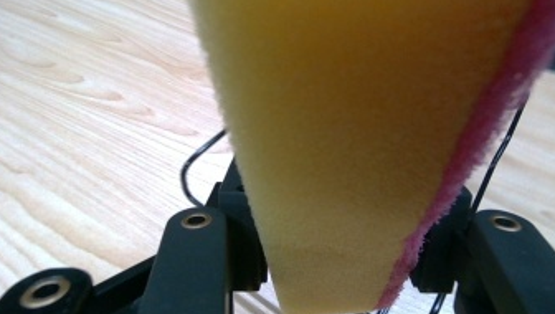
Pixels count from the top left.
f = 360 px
- Is there a sponge in this image?
- Yes
- What depth would a depth sensor at the camera report for the spot at pixel x=550, y=147? Reply in plain English.
- The spot at pixel x=550, y=147 sits about 27.2 cm away.
